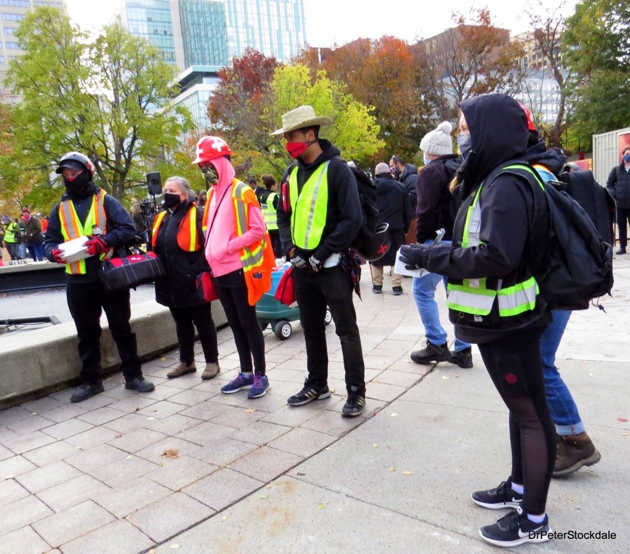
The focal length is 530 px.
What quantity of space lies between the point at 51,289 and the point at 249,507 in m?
10.5

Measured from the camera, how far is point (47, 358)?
16.0ft

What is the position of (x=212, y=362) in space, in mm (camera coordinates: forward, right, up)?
(5219, -1003, -839)

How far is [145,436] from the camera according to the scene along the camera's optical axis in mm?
3914

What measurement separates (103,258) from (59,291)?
25.5ft

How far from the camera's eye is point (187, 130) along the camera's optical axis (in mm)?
24422

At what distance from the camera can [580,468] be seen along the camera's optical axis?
115 inches

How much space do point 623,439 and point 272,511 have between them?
2.13 m

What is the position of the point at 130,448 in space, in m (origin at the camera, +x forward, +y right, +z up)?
(3.73, -1.29, -1.19)

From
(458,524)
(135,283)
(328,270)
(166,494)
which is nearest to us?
(458,524)

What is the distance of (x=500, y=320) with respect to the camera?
7.22ft

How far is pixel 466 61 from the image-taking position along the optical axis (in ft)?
101

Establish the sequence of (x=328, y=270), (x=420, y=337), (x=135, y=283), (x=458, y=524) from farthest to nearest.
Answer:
(x=420, y=337) → (x=135, y=283) → (x=328, y=270) → (x=458, y=524)

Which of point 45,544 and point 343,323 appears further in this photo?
point 343,323

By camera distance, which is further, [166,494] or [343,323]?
[343,323]

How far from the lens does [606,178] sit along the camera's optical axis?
45.3ft

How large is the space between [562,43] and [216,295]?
89.7 ft

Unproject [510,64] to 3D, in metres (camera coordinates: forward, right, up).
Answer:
(30.08, 10.98, 11.97)

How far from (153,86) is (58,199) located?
6.45 metres

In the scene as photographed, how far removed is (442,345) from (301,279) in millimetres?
1660

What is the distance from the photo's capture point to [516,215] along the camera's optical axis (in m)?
2.11

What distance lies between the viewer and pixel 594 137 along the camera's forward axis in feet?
45.6

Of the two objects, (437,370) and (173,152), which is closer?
(437,370)
